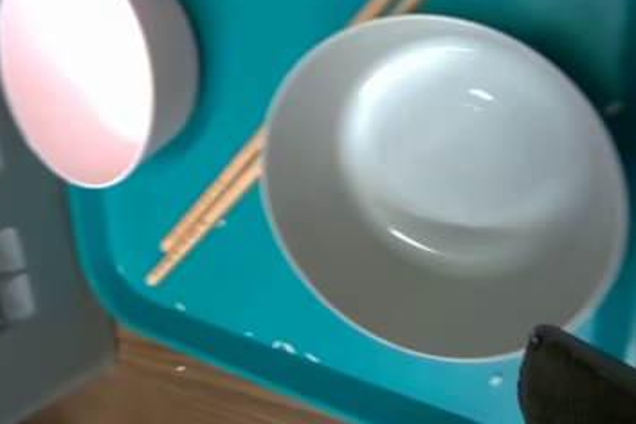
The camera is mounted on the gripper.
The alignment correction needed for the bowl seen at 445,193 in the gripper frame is 8.2 cm to the right and 4.5 cm down.
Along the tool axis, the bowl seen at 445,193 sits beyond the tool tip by 13.2 cm.
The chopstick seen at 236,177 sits 20.3 cm from the gripper's fingertips.
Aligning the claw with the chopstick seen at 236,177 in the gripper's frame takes 0.2 cm to the left and 7.0 cm down.
